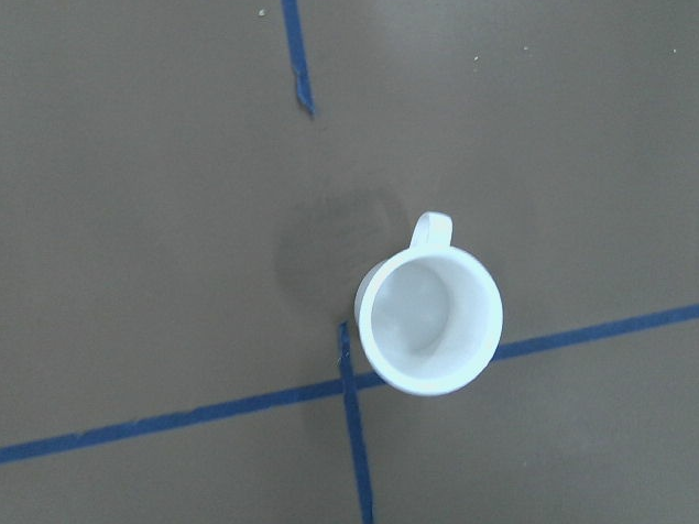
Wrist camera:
* **pixel (451, 159) camera distance:** 0.35 metres
* **distance camera to pixel (569, 29):** 0.36 metres
* **pixel (426, 168) distance from viewpoint:** 0.34 metres
* **distance camera to pixel (342, 390):** 0.34 metres
